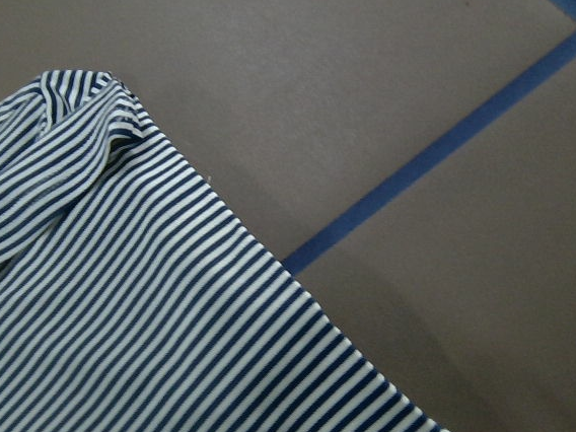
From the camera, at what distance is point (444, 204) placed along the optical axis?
222mm

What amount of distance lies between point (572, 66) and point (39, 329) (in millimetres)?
291

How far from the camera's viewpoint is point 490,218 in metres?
0.216

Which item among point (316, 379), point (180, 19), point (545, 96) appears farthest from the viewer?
point (180, 19)

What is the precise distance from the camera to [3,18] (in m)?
0.308

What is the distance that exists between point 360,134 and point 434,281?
0.081 m

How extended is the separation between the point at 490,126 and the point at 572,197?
0.159ft

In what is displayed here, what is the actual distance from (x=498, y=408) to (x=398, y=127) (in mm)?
135

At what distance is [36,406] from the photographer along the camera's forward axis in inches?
8.83

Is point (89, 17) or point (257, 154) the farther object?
point (89, 17)

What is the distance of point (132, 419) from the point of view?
21.2 cm

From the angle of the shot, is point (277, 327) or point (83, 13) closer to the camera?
point (277, 327)

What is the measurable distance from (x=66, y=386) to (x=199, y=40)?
0.199 meters

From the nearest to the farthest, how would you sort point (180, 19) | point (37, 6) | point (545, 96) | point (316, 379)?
point (316, 379) → point (545, 96) → point (180, 19) → point (37, 6)

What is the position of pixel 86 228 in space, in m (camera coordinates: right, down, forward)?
(-0.103, 0.006, 0.238)

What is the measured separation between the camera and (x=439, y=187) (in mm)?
224

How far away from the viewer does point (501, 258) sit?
8.31 inches

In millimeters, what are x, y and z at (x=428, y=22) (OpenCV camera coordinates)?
(74, -101, 247)

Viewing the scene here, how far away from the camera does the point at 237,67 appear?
263mm

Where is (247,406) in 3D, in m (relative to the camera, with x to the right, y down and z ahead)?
(-0.017, 0.080, 0.197)

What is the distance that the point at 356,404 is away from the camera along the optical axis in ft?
0.619

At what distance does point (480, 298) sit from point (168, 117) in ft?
0.612

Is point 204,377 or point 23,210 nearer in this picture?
point 204,377
